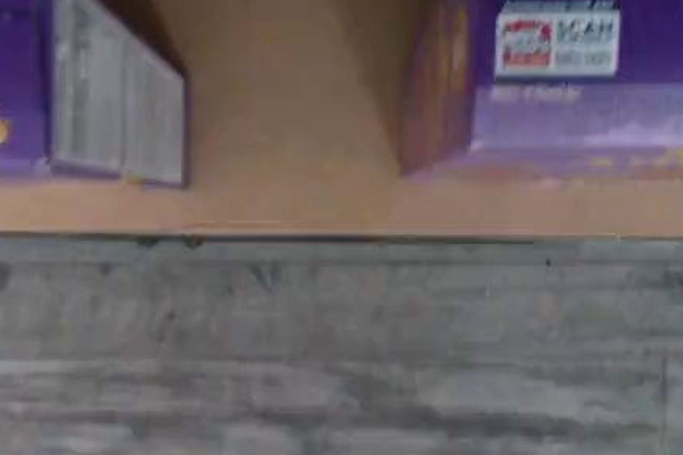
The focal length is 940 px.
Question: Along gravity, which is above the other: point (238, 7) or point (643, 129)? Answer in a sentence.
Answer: It's point (643, 129).

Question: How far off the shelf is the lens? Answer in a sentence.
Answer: It's 40.5 cm up.

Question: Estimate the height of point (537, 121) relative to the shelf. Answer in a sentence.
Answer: It's 20.3 cm up.

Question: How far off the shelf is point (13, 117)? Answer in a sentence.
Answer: It's 20.2 cm up.

